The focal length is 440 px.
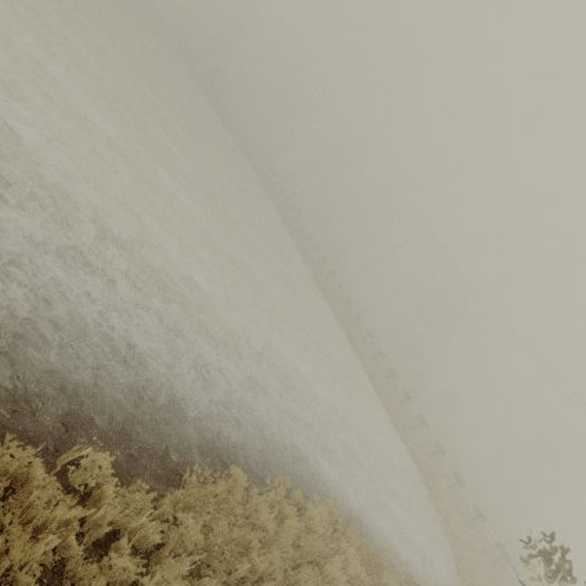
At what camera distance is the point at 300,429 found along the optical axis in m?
11.7

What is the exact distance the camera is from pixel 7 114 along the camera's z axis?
951 centimetres

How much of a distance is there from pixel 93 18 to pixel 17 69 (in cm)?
1805

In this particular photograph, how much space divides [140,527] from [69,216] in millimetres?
6254

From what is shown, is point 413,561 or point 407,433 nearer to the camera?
point 413,561

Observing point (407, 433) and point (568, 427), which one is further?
point (568, 427)

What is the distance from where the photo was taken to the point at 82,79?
1659 cm

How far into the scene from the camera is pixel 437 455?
2739 cm

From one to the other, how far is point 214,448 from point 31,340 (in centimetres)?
339

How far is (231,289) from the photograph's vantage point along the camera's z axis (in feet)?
49.0

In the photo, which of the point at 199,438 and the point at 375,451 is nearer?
the point at 199,438

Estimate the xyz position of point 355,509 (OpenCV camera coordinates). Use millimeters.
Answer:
(1648, 5642, 11290)

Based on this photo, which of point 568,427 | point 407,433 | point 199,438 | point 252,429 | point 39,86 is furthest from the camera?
point 568,427

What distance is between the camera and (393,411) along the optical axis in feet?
80.1

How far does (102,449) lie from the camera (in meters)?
5.41

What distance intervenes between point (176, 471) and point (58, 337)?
8.07 ft

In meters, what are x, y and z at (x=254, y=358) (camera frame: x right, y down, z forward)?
(-1.04, 1.85, 12.32)

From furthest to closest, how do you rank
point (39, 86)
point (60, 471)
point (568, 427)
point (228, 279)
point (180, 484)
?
point (568, 427), point (228, 279), point (39, 86), point (180, 484), point (60, 471)

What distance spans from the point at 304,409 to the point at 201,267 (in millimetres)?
5344

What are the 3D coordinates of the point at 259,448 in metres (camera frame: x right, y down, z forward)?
(-0.67, 3.16, 8.90)

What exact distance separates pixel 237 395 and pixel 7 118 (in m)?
7.42

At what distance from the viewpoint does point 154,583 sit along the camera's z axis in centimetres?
449
